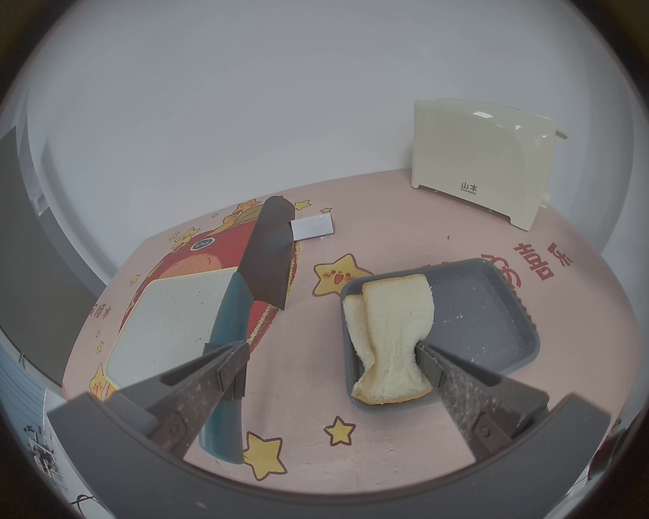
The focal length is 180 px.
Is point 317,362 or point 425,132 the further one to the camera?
point 425,132

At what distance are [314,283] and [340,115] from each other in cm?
36.0

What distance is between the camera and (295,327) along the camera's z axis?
0.152m

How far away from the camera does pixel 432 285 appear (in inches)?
5.89

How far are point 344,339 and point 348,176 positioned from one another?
38.5 centimetres

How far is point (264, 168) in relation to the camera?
38.6 cm

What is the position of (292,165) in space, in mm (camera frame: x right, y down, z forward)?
(-79, -222, 385)

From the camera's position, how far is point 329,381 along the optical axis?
11.3 centimetres

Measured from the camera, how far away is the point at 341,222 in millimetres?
261

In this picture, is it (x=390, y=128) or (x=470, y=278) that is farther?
(x=390, y=128)

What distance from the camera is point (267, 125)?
319 mm

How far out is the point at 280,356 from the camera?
0.134 metres

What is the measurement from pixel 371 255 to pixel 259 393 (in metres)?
0.174

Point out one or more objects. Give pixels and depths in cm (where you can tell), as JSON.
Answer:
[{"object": "white cutting board", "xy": [169, 318], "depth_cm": 18.2}, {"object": "grey tray", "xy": [487, 318]}]

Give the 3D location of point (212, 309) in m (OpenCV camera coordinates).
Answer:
(-0.133, 0.059, 0.182)

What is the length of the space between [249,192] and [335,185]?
226 mm

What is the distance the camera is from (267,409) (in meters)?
0.103

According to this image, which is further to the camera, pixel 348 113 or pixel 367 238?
pixel 348 113
